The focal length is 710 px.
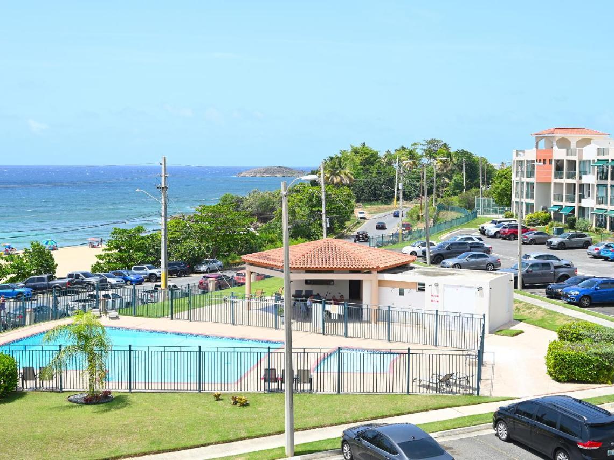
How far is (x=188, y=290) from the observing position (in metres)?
37.7

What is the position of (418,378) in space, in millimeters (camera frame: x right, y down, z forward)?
(3862, 5142, 24766)

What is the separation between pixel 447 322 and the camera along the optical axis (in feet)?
104

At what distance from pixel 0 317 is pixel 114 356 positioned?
43.8ft

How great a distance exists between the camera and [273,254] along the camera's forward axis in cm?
4014

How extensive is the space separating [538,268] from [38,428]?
109 feet

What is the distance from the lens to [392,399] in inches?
909

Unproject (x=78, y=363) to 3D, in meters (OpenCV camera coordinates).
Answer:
(-8.07, 4.74, 25.22)

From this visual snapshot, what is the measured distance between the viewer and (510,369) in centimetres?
2697

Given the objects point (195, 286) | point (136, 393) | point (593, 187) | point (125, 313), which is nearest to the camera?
point (136, 393)

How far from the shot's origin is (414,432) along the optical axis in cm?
1641

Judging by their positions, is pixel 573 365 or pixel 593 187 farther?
pixel 593 187

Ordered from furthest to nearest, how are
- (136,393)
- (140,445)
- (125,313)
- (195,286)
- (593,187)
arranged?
1. (593,187)
2. (195,286)
3. (125,313)
4. (136,393)
5. (140,445)

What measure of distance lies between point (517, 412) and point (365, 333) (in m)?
14.5

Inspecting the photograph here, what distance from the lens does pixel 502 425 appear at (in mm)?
19230

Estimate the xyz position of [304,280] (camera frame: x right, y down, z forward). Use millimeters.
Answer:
(-153, 2834, 40156)

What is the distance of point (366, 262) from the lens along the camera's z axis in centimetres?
3602

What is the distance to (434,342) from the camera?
30.8 metres

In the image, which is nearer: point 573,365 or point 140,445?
point 140,445

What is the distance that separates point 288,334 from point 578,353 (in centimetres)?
1234

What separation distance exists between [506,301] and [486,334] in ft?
9.83

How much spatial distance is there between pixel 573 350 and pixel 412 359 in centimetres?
581

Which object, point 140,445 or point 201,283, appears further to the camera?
point 201,283
